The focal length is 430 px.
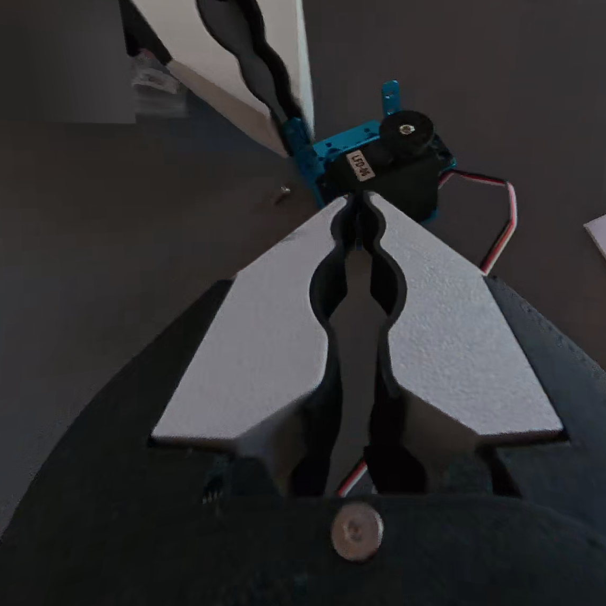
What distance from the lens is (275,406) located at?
0.073 meters

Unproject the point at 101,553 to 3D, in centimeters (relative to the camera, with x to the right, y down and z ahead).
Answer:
(-2.3, 2.9, 6.2)

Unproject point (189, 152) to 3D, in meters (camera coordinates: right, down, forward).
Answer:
(-0.055, -0.076, 0.213)

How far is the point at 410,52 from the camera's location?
219mm

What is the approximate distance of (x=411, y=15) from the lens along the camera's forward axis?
0.735ft

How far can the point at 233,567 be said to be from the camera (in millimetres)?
54

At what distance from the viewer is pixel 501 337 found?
7.8 centimetres

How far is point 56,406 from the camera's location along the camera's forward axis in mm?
194

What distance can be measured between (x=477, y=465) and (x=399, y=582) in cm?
1.9

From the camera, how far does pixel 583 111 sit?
0.207 m

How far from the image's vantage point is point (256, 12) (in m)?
0.169

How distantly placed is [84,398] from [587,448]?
0.183 meters

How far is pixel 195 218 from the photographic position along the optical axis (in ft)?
0.676

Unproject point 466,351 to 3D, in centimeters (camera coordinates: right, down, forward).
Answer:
(3.0, 0.8, 7.7)
